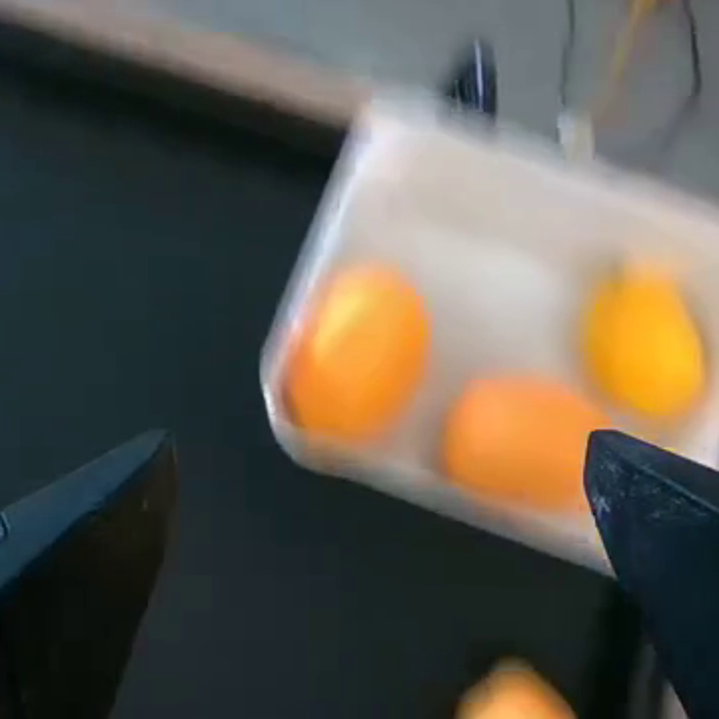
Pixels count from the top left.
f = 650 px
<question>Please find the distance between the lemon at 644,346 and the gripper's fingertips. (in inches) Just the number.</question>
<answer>8.8</answer>
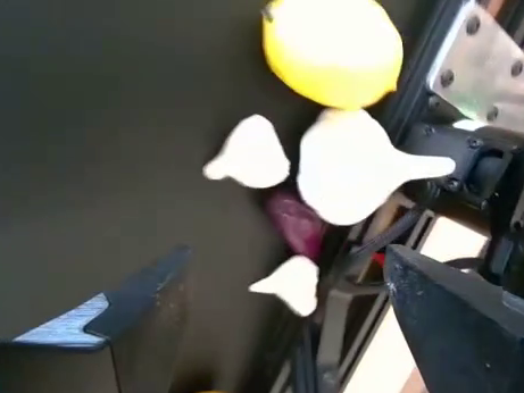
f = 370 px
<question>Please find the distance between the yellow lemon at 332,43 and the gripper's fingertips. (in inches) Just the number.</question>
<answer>3.8</answer>
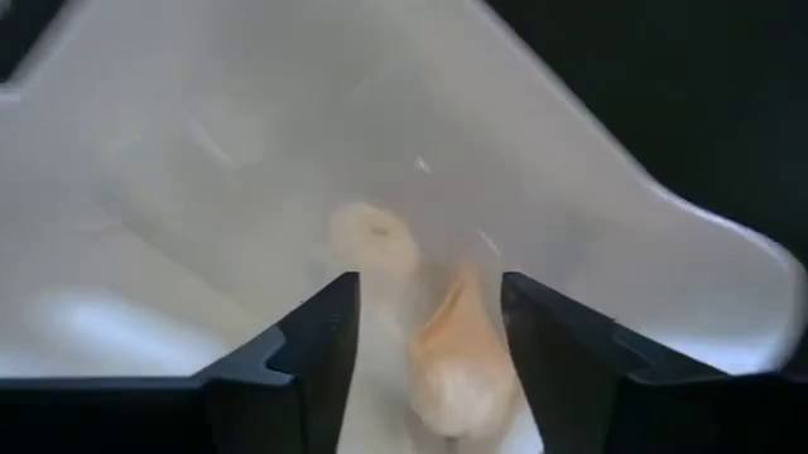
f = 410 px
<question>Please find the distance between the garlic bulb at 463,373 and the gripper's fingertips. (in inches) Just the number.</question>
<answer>3.8</answer>
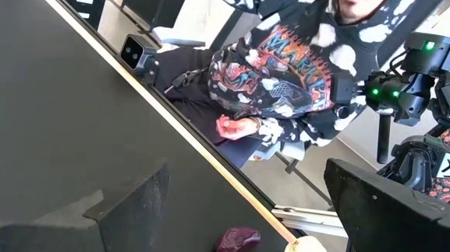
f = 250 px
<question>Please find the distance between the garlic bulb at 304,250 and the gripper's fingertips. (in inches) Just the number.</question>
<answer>7.8</answer>
